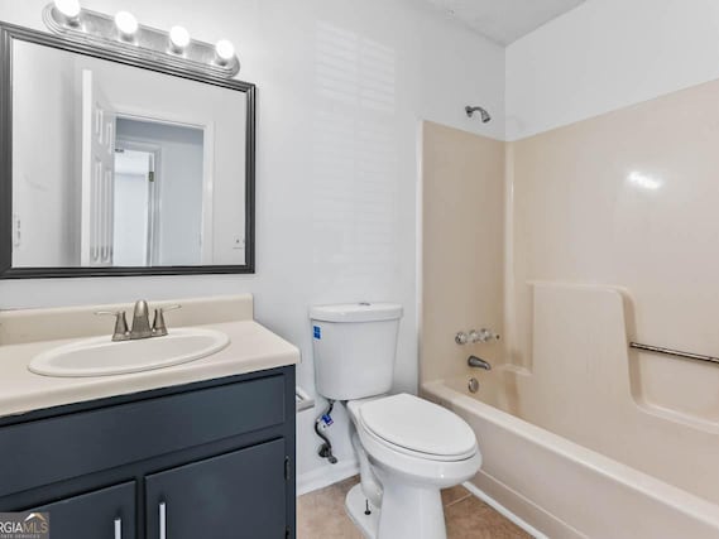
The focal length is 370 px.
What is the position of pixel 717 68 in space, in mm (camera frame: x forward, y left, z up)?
(1438, -1447, 813)

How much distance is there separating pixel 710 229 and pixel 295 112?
1.77 m

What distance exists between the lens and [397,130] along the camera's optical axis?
187 cm

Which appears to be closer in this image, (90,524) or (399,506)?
(90,524)

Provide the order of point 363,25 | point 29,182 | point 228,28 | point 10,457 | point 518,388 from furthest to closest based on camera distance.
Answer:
point 518,388 → point 363,25 → point 228,28 → point 29,182 → point 10,457

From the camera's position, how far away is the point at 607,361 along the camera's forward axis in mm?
1684

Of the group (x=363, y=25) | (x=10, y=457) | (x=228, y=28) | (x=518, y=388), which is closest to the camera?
(x=10, y=457)

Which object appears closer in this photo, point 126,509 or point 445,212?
point 126,509

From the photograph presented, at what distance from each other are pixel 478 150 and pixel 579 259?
825 mm

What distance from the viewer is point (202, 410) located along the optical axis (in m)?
0.91

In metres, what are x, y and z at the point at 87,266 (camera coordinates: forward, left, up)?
(1.26, 0.90, 0.01)

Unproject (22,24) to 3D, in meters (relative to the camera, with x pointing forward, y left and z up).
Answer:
(1.17, 1.03, 0.75)

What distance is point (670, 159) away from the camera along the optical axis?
1558mm

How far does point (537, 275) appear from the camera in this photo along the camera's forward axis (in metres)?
2.09

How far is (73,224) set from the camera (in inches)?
49.3

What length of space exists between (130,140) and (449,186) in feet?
4.83

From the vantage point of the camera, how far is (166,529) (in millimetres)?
869

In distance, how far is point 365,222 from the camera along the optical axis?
5.88ft

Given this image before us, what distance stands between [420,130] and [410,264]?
70 centimetres

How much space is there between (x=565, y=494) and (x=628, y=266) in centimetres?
105

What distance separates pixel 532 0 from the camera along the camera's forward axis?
1852 millimetres

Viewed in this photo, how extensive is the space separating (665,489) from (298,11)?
2172 millimetres

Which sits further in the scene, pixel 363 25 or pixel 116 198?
pixel 363 25
